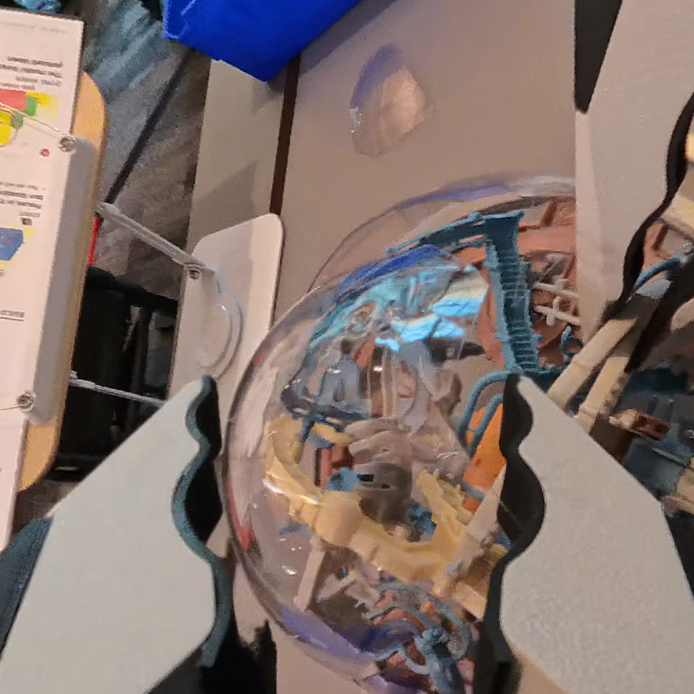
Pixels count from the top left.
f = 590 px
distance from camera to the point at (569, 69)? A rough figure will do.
37 centimeters
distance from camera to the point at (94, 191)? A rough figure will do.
48 centimeters
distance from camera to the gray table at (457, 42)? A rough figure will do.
45 centimeters
